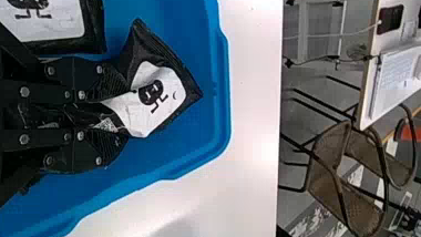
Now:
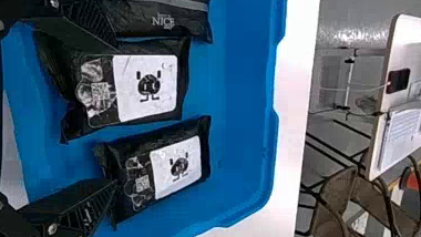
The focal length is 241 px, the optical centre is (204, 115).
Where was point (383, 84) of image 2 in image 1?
[374, 24]
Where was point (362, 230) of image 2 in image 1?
[358, 183]
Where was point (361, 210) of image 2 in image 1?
[357, 164]
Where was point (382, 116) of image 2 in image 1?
[373, 60]
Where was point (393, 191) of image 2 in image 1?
[388, 143]
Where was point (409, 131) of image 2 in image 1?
[402, 76]
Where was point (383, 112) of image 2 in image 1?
[374, 55]
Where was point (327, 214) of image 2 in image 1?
[321, 169]
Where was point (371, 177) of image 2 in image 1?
[362, 127]
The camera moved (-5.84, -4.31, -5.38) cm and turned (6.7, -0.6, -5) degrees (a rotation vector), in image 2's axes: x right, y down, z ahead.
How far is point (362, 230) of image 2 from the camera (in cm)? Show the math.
Same point in image 1: (358, 183)
Lens distortion: small
With the camera's turn undone = (358, 183) rotated by (-6.7, 0.6, 5) degrees = (360, 229)
Parallax in x = 360 - 362 = -2 px, too small to triangulate
Depth by eye ≈ 324.9 cm
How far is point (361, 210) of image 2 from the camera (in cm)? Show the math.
Same point in image 1: (357, 164)
Lens distortion: small
With the camera's turn undone = (357, 164) rotated by (-6.7, 0.6, 5) degrees = (360, 209)
Parallax in x = 360 - 361 = -1 px, too small to triangulate
Depth by eye ≈ 307.9 cm
